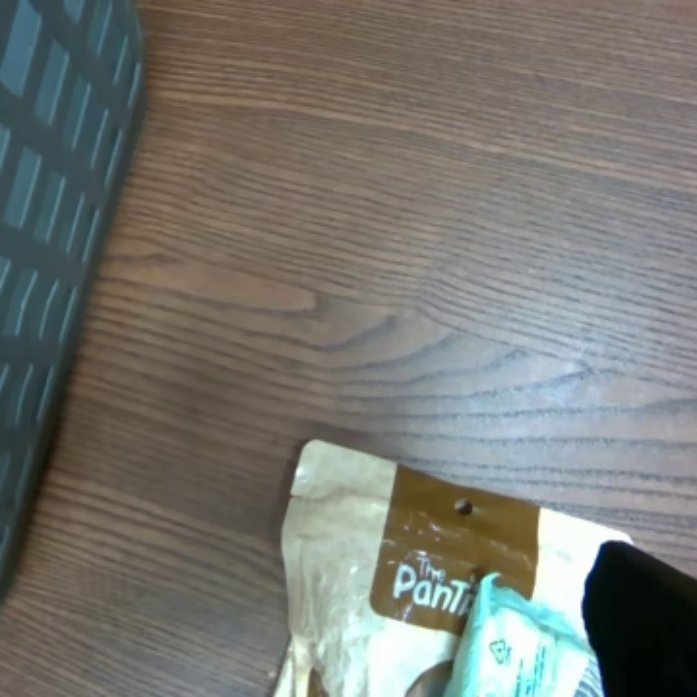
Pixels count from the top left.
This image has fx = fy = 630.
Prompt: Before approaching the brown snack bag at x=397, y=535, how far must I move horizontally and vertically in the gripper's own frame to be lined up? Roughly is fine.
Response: 2 inches to the right, 5 inches down

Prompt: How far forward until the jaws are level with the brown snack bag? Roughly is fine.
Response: Roughly 5 inches

